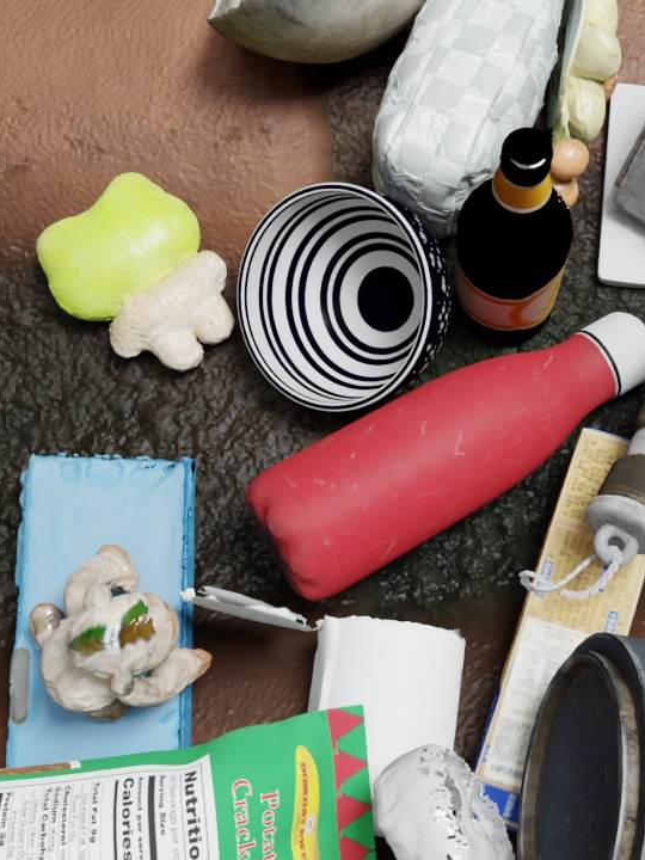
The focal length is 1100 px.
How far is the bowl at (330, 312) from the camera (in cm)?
60.5
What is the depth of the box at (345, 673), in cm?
54.3
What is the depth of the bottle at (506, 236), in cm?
56.1
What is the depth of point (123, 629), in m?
0.473
